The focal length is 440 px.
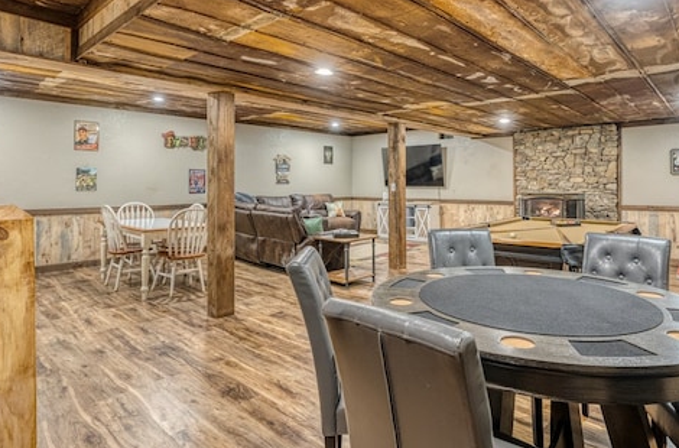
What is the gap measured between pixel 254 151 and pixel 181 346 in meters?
5.69

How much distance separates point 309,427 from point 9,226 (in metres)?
1.94

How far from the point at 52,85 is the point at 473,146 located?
688 centimetres

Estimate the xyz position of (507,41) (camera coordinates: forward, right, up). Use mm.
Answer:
(2761, 1117, 1213)

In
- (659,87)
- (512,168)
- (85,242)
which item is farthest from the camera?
(512,168)

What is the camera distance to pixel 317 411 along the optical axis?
8.42 ft

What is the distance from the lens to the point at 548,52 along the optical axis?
9.81ft

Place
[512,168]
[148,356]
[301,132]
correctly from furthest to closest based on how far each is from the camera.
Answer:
[301,132], [512,168], [148,356]

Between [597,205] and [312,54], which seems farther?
[597,205]

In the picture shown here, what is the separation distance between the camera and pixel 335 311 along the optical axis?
43.5 inches

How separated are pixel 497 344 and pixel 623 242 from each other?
181 centimetres

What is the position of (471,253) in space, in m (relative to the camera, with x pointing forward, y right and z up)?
(3.07, 0.94, -0.21)

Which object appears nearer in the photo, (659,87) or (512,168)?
(659,87)

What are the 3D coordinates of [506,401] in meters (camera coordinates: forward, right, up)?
(1.88, 0.72, -0.75)

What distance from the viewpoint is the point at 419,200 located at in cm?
947

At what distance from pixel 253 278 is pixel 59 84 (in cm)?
325

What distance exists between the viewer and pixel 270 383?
2916 millimetres

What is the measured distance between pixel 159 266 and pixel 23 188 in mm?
2344

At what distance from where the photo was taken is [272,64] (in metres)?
3.46

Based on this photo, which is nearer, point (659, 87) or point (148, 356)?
point (148, 356)

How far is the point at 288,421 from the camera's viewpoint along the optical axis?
2.48m

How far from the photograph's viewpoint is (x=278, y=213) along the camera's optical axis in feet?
19.8

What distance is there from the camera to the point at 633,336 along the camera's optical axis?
4.60 ft
